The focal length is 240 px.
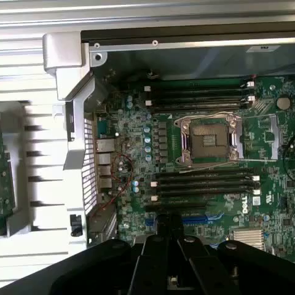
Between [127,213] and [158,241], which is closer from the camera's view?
[158,241]

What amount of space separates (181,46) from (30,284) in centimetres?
19.8

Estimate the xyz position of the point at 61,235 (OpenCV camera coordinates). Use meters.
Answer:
(-0.136, 0.139, 0.379)

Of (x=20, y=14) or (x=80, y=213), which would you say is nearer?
(x=80, y=213)

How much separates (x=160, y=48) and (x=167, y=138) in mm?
166

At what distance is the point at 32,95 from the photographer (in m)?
0.375

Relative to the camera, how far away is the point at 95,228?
0.257m

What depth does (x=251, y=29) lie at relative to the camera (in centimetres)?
20.7

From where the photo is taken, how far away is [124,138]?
35.9 cm

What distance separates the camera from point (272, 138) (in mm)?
357

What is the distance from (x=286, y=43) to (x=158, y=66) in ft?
0.439

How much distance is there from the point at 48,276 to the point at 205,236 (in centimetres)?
32.1

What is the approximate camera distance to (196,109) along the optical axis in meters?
0.356

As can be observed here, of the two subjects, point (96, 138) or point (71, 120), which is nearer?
point (71, 120)

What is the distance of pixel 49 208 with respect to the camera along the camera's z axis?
380 millimetres

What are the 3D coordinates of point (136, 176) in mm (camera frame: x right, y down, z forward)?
(-17, 44, 361)

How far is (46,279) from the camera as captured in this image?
0.254 feet

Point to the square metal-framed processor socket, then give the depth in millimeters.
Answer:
(209, 140), 357 millimeters
